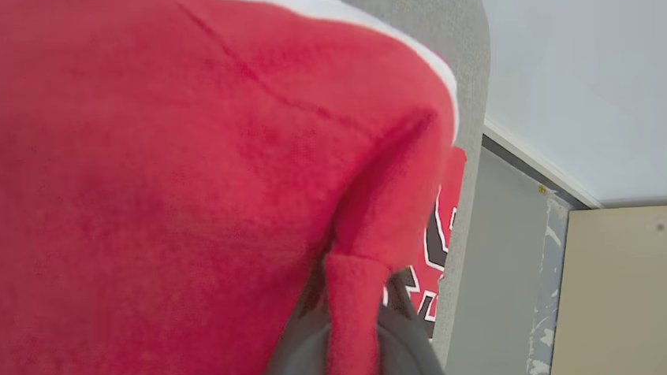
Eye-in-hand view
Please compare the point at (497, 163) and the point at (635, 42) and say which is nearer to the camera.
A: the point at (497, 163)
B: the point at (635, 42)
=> B
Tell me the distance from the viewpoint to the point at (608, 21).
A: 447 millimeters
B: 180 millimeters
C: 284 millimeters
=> A
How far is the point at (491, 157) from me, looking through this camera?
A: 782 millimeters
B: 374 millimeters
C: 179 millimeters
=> A
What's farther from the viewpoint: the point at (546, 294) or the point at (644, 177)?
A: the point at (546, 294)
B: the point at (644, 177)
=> A
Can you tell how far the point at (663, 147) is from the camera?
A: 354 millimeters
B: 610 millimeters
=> B
